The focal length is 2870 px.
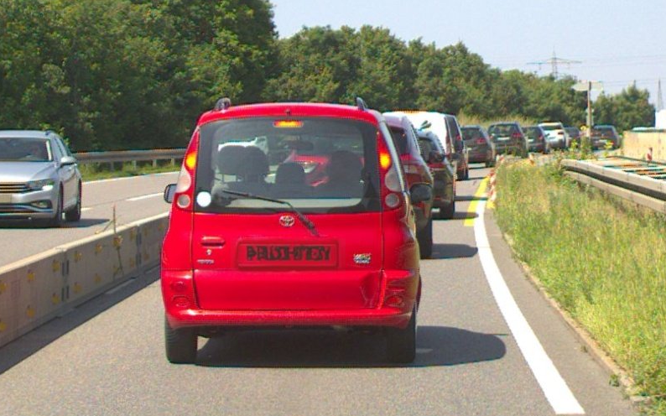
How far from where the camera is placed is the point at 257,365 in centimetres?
1828

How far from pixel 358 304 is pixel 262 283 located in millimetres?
609

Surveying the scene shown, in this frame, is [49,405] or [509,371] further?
[509,371]

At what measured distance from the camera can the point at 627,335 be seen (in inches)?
725

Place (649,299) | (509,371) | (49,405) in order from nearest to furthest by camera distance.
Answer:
(49,405)
(509,371)
(649,299)

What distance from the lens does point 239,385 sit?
17.0 m

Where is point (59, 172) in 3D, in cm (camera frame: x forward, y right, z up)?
(4404, -417, 54)

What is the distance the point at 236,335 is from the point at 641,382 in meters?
2.94

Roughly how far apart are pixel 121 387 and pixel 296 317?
1.34 m

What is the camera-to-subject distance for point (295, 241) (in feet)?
58.2

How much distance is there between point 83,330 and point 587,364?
14.5 feet

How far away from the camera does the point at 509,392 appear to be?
54.0 feet

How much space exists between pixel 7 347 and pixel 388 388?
3.00 m

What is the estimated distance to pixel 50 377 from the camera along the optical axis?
17.5 m

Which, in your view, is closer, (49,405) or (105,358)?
(49,405)

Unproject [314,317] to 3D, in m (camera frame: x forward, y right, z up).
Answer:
(17.71, -0.11, -0.67)

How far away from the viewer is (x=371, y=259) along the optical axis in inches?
698

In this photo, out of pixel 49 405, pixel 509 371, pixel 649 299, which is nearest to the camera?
pixel 49 405

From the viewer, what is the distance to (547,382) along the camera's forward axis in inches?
680

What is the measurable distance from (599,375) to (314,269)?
6.12 ft

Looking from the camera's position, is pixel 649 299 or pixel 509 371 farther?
pixel 649 299

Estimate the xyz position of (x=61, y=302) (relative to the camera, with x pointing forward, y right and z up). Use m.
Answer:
(21.36, -2.01, -0.69)

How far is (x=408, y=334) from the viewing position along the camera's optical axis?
18073 millimetres
